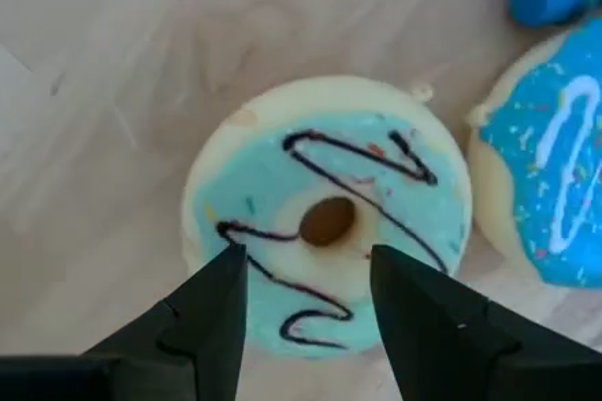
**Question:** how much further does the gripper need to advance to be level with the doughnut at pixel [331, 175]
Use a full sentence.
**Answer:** Along where the gripper points, the separation between its tips and the doughnut at pixel [331, 175] is 13 mm.

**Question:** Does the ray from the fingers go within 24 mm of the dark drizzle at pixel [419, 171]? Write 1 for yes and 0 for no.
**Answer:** 0

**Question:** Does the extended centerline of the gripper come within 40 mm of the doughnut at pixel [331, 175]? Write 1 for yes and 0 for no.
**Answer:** 1

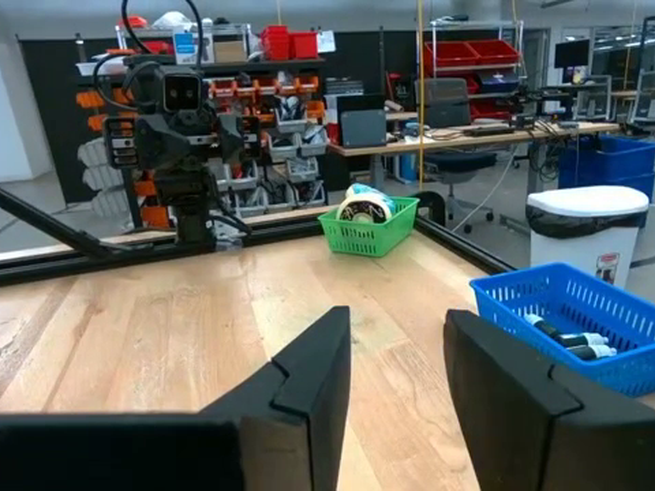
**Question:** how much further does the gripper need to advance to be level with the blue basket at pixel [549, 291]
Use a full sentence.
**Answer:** Along where the gripper points, the separation between its tips and the blue basket at pixel [549, 291] is 311 mm.

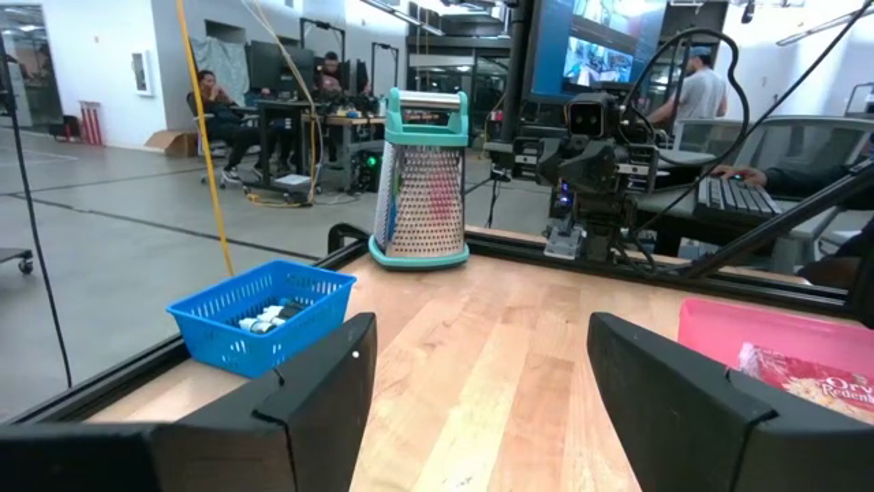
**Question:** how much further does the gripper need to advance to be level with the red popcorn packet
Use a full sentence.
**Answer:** Along where the gripper points, the separation between its tips and the red popcorn packet is 210 mm.

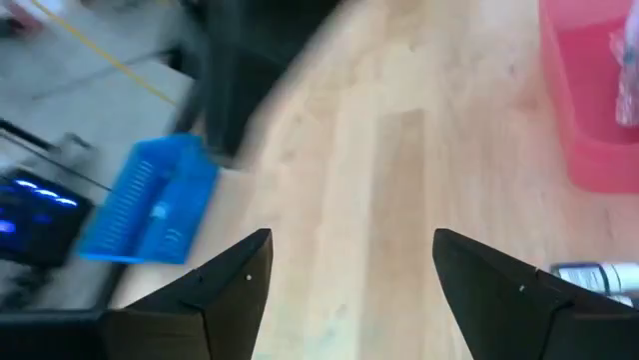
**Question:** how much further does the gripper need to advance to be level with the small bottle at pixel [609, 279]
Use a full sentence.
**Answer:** Along where the gripper points, the separation between its tips and the small bottle at pixel [609, 279] is 59 mm.

